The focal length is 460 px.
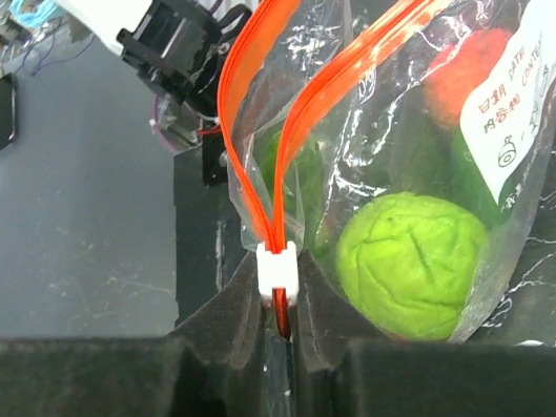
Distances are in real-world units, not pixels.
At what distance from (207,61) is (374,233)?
0.287 m

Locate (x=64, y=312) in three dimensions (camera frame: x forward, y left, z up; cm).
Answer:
(53.6, 24.9, -12.1)

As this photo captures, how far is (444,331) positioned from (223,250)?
27.5 cm

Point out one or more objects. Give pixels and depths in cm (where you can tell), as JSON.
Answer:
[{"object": "round green fruit", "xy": [413, 250], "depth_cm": 19.8}, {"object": "little white slider", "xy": [276, 270], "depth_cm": 11.6}, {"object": "zipper", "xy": [273, 219]}, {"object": "red-orange fruit", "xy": [465, 71]}, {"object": "white label", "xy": [517, 79]}]

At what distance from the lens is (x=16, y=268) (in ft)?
2.011

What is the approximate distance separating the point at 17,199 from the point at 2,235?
56 millimetres

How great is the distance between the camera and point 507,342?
1.010ft

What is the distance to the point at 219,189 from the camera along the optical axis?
479mm

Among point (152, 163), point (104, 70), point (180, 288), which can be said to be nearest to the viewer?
point (180, 288)

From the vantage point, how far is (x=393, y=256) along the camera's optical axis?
0.197 meters

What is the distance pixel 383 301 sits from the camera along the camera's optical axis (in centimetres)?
19.8

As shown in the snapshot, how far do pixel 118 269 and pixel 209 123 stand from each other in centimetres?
19.3

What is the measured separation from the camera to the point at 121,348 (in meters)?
0.034

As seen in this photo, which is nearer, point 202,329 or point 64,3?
point 202,329

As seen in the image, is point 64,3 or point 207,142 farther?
point 207,142

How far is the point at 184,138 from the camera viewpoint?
1.735 ft

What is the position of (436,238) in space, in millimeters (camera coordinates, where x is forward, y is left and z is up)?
(202, -71, -13)

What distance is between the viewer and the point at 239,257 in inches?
17.27
